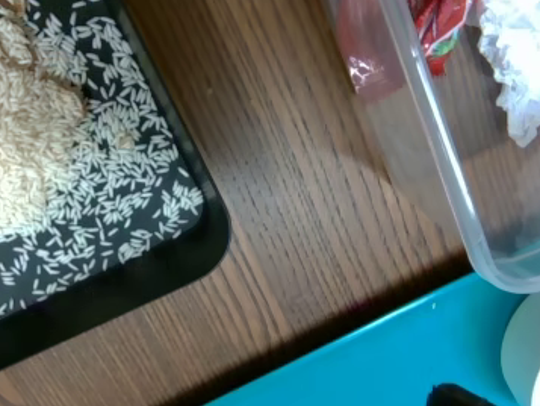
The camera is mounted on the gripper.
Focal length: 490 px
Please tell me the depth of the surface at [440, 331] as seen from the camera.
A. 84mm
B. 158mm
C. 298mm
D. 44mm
C
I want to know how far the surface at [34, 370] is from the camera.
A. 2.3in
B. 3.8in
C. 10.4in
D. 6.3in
C
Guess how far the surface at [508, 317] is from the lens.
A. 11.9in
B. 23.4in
A
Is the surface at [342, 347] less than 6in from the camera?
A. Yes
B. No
B
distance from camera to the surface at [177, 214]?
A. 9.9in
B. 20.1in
A
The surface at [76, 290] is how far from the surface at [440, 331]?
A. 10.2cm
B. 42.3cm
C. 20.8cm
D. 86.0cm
C
